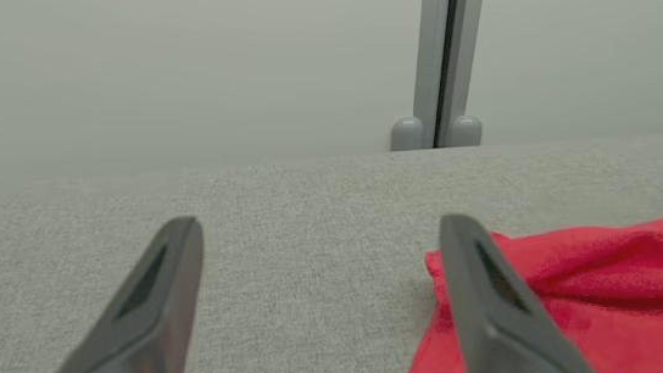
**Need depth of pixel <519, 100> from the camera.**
735 mm

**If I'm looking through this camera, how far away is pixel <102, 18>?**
621 mm

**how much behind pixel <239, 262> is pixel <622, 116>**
478 mm

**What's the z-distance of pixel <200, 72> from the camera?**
663 mm

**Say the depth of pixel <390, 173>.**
371 mm

